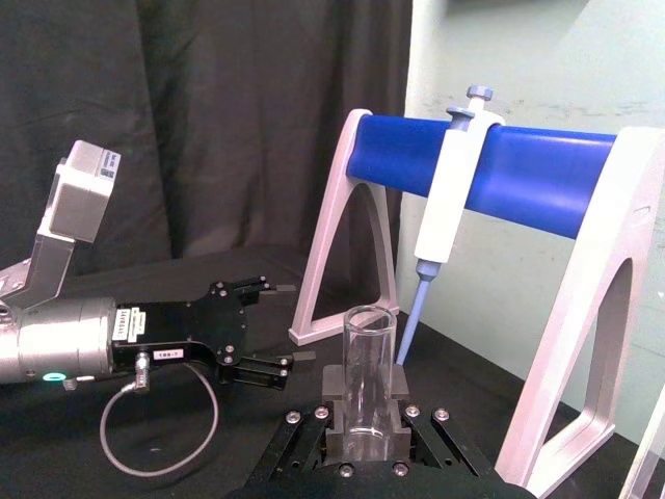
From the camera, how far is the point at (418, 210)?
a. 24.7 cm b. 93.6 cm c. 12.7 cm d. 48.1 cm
b

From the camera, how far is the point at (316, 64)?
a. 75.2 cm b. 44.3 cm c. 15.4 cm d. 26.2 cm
a

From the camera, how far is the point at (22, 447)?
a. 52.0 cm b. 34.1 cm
b

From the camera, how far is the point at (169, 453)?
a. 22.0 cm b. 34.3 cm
b

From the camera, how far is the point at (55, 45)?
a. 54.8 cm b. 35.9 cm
a

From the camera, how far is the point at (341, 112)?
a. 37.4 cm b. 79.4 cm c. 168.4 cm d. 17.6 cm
b

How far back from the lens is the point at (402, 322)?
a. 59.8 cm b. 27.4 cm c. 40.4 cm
a

